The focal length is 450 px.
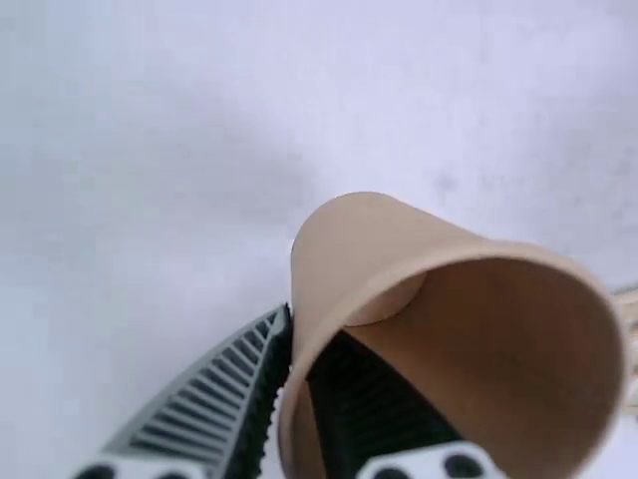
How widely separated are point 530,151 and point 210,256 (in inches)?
6.86

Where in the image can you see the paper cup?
(419, 259)

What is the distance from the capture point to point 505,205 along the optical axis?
0.734ft

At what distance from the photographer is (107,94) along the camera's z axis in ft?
0.775

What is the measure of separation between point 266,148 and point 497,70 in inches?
4.57

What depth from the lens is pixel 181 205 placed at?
24.8cm

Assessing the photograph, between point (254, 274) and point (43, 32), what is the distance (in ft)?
0.543

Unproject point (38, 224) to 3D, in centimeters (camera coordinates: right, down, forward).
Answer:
(-16.4, -1.0, 26.4)

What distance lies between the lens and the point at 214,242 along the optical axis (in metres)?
0.251

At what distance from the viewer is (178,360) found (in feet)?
0.895

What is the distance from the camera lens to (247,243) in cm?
24.8

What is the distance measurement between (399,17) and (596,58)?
90 mm

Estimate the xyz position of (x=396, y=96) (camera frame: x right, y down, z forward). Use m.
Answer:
(0.037, -0.069, 0.217)

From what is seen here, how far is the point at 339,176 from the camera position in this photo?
23.1 cm

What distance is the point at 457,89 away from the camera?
213 mm

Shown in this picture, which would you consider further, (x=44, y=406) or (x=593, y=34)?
(x=44, y=406)
